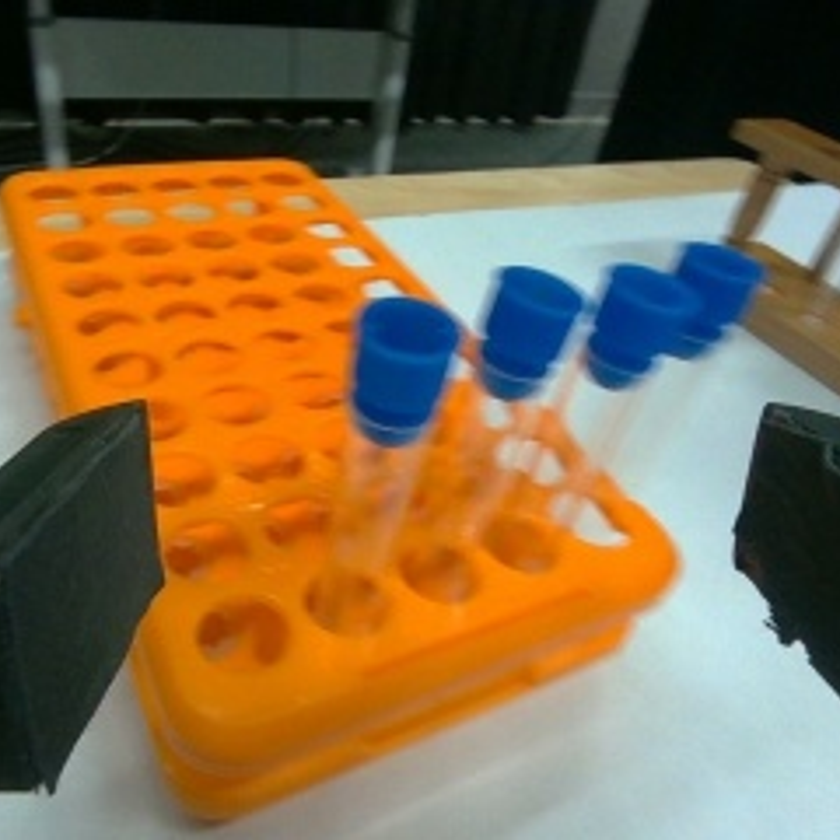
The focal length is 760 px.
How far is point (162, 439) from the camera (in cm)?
19.0
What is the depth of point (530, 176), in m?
0.553
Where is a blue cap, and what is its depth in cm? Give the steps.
Pixel: (407, 327)
Edge pixels: (373, 438), (418, 301)
Span in the image = √((418 - 373)² + (438 - 301)²) = 144 px
Real span ≈ 2.2 cm
Depth = focal length · real span / span in the image = 760 · 2.2 / 144 = 11.6 cm
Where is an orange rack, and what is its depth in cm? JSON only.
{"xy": [201, 267], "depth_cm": 25.1}
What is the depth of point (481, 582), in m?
0.165
